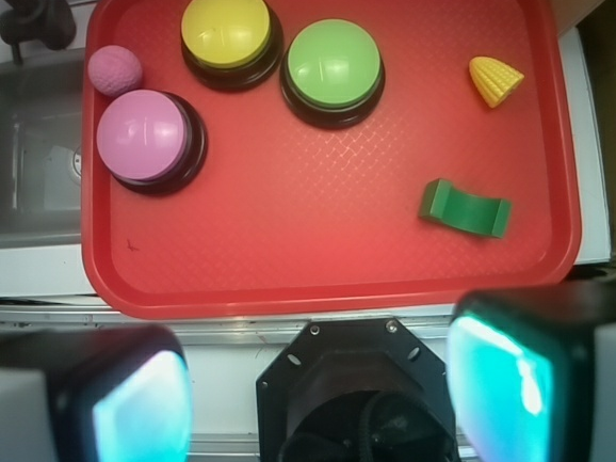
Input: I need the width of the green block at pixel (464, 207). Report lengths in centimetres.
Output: 3.1 cm
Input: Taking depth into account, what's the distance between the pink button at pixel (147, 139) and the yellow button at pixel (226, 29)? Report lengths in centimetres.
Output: 10.5 cm
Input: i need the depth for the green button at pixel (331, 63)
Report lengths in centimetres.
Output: 26.9 cm
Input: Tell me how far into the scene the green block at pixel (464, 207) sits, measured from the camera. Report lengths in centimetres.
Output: 28.7 cm
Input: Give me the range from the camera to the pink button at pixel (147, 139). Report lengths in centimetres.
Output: 26.1 cm
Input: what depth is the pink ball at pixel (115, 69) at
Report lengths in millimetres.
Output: 271 mm
